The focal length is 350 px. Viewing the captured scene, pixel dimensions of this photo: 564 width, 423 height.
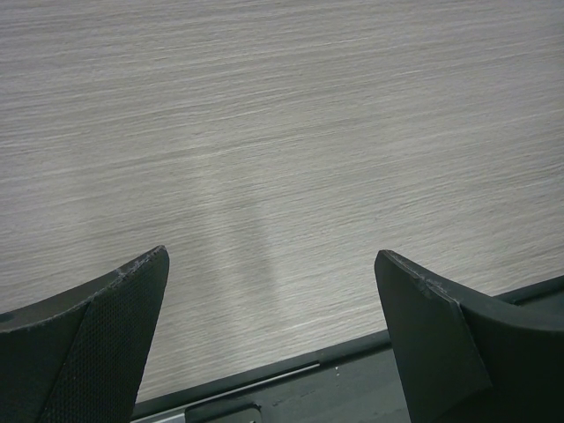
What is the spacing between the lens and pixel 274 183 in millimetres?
368

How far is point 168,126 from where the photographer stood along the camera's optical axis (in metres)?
0.358

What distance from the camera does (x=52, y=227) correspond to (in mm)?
326

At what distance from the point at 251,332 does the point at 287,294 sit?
0.052m

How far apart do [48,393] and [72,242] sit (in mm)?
298

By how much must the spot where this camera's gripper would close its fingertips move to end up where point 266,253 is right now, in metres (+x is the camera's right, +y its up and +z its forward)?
(-0.013, -0.023, 0.207)

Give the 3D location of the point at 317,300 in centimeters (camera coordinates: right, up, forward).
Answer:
(3.6, -9.0, 35.8)

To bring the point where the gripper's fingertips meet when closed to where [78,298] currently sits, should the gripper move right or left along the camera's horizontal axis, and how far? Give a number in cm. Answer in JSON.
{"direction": "left", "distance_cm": 5.1}

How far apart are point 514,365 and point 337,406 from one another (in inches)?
12.83

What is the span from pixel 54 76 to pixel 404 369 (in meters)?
0.405

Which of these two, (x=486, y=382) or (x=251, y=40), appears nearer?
(x=486, y=382)

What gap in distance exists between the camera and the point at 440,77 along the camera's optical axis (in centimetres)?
42.0

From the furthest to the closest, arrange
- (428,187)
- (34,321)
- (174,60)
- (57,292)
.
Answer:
1. (428,187)
2. (174,60)
3. (57,292)
4. (34,321)

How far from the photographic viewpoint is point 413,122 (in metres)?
0.405

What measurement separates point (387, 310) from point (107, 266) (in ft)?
0.934

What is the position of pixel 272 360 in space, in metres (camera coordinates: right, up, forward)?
(-0.010, -0.147, 0.344)

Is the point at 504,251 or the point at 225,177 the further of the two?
the point at 504,251

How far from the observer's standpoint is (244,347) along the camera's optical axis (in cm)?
34.1

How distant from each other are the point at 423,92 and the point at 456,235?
175 millimetres

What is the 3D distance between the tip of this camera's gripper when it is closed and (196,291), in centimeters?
21.6

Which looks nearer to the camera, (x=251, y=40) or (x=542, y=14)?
(x=251, y=40)

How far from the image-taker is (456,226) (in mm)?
396

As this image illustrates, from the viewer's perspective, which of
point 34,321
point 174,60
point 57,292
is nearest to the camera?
point 34,321

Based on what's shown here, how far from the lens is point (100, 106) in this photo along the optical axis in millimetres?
350

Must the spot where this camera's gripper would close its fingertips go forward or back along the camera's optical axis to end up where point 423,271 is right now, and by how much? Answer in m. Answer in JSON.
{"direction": "back", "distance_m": 0.034}

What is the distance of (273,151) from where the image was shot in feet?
1.222

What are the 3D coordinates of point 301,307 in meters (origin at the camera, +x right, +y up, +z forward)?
(0.019, -0.097, 0.355)
